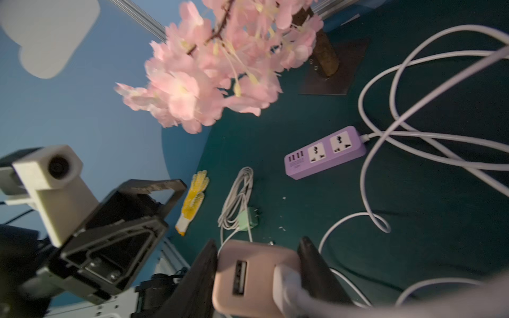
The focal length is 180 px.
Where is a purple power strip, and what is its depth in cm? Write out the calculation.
Position in the image: (338, 148)
Edge pixels: (286, 172), (359, 138)
Span in the image = √((359 − 286)² + (172 − 138)²) = 81 px
Physical span ≈ 15.9 cm
Depth = focal length × physical span / span in the image = 180 × 15.9 / 81 = 35.3 cm
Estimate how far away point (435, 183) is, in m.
0.252
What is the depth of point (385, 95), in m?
0.344
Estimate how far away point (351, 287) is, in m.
0.275
